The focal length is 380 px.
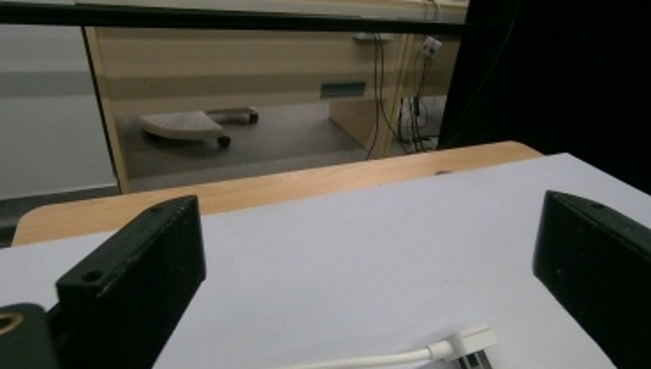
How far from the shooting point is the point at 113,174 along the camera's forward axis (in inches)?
52.60

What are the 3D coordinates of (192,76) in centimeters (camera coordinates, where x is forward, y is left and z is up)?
(131.7, 45.6, 37.2)

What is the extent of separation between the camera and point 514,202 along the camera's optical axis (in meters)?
0.507

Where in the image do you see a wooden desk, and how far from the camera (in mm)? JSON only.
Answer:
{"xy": [247, 64], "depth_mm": 1375}

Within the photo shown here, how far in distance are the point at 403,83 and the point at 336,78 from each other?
1.129 feet

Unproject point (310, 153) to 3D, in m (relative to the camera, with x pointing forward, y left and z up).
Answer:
(1.816, 0.070, 0.146)

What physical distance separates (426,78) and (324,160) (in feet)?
1.982

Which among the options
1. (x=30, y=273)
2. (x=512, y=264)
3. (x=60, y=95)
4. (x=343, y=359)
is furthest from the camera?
(x=60, y=95)

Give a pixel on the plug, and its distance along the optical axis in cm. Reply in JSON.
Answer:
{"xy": [468, 340], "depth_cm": 27.1}

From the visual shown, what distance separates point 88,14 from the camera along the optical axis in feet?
2.640

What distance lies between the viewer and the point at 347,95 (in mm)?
1624

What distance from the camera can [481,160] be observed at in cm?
64.0

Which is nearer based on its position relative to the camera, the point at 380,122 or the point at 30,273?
the point at 30,273

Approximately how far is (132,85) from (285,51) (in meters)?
0.535

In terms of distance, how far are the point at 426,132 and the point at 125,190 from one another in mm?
1489

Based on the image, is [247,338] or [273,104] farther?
[273,104]

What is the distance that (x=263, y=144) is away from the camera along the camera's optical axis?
1.847 m

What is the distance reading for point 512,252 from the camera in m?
0.416

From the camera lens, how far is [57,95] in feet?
3.735
